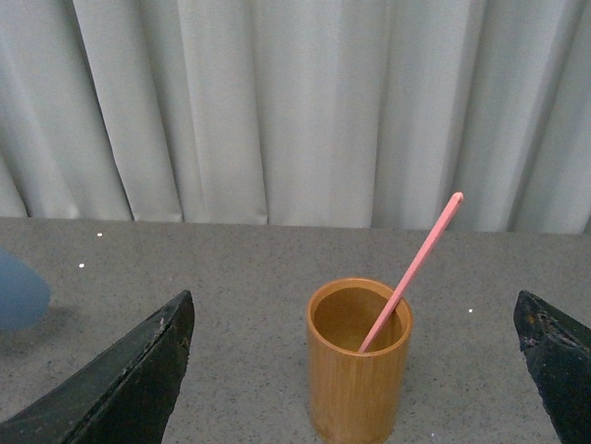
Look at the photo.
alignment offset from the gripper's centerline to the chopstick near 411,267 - Right by 3 in, down by 5 in
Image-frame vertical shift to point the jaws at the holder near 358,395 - Down
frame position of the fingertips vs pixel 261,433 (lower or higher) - Higher
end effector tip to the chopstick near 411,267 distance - 8 in
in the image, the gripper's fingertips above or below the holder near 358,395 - Above
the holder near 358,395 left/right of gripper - Right
